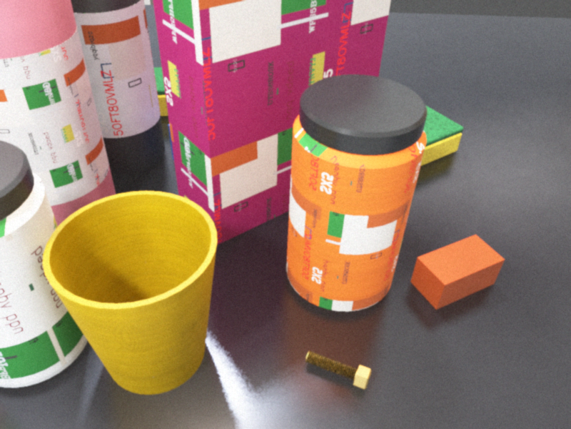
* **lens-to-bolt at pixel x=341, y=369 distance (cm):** 32.0
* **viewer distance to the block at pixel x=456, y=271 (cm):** 36.4
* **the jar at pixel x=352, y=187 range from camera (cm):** 28.9
